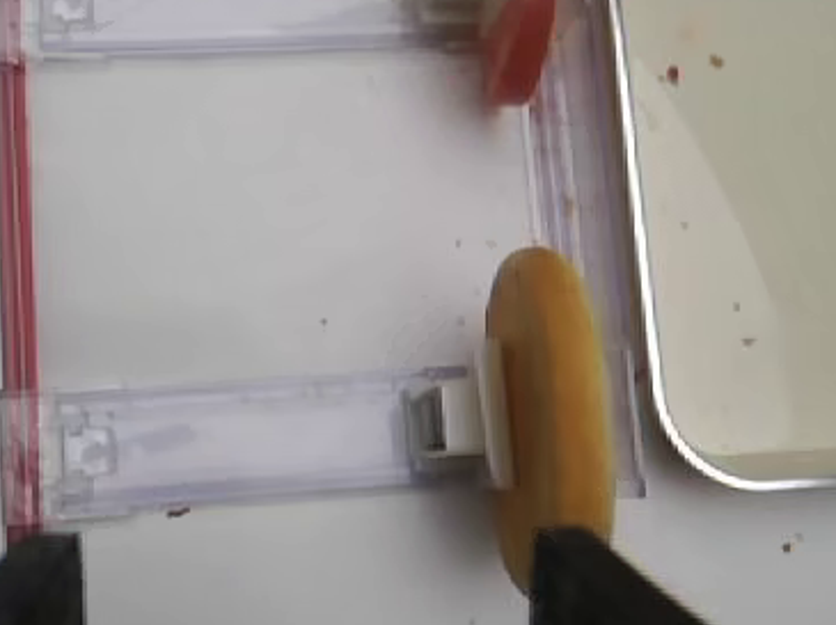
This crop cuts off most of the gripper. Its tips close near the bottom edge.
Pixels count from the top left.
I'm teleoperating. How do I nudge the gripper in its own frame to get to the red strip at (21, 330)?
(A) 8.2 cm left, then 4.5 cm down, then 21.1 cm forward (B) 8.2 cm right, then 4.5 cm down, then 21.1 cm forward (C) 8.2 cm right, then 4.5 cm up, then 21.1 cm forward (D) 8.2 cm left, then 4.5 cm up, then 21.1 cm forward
A
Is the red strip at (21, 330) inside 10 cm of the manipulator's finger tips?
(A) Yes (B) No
B
